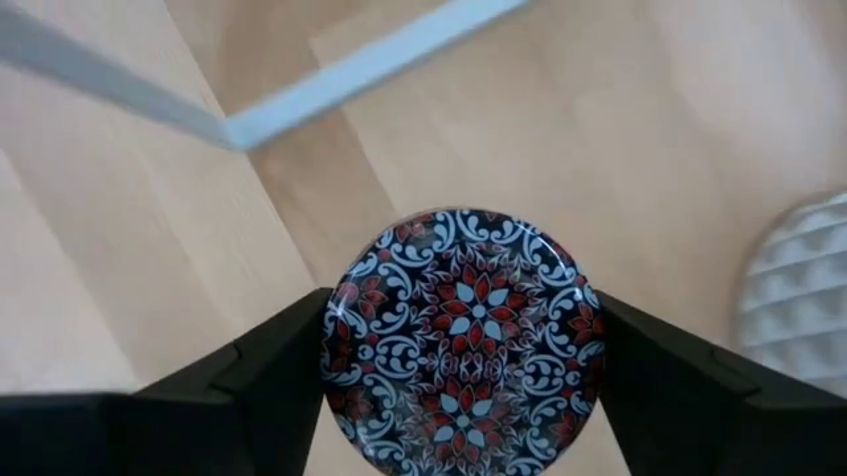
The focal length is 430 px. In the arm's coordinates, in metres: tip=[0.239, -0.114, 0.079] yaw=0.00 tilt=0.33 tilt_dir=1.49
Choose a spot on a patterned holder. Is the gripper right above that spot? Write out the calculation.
Patterned holder: pixel (463, 355)
Where the gripper would land: (463, 310)
Error right in the image ≈ -0.003 m
Error up in the image ≈ -0.005 m
Image right, in the arm's axes = (cos(yaw), sin(yaw)) = (cos(0.00), sin(0.00)) = (1.000, 0.000)
Image up, in the arm's axes = (-sin(yaw), cos(yaw)) = (0.000, 1.000)
Move = error right * image right + error up * image up = -0.003 * (1.000, 0.000) + (-0.005) * (0.000, 1.000) = (-0.003, -0.005) m
Target = tip + move = (0.239, -0.114) + (-0.003, -0.005) = (0.236, -0.119) m
Distance to move = sqrt((-0.003)^2 + (-0.005)^2) = 0.006 m
Lined up (within 0.02 m)? 0.006 < 0.02, so yes
